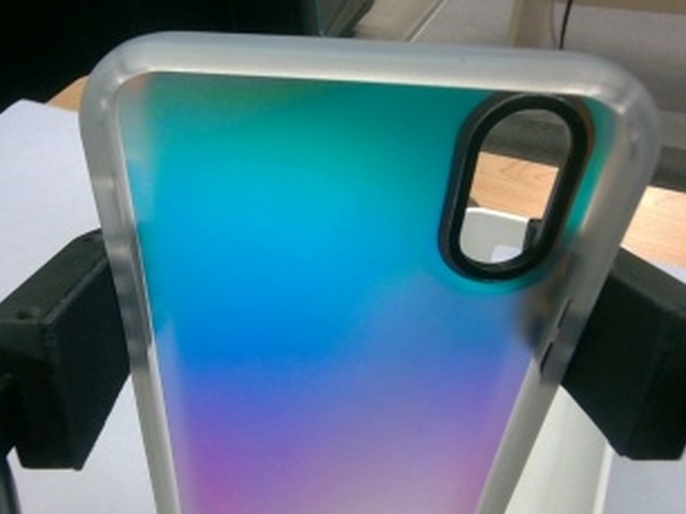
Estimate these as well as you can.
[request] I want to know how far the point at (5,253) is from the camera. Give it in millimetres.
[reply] 411
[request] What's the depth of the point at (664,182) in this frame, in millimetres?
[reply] 1385
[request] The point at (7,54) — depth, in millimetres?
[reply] 1108
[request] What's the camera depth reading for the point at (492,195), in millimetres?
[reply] 442
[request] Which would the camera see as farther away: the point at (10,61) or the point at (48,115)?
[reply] point at (10,61)
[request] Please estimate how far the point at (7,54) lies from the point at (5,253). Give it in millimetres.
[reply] 996
